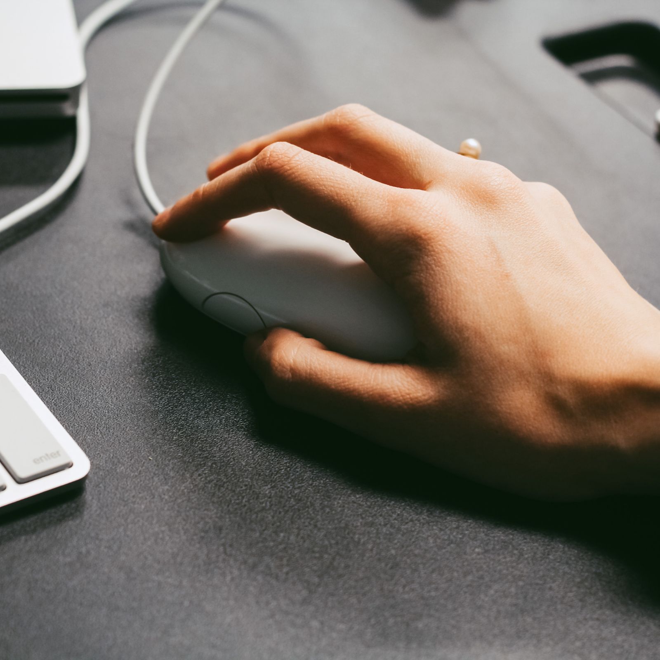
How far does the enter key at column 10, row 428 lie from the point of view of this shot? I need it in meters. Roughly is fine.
0.31

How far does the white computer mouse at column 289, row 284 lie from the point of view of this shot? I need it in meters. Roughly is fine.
0.35

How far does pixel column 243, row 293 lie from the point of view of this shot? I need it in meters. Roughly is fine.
0.35

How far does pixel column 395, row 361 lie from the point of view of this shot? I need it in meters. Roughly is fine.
0.34

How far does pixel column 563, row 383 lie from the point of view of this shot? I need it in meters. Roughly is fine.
0.32

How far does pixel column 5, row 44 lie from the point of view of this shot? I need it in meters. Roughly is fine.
0.43

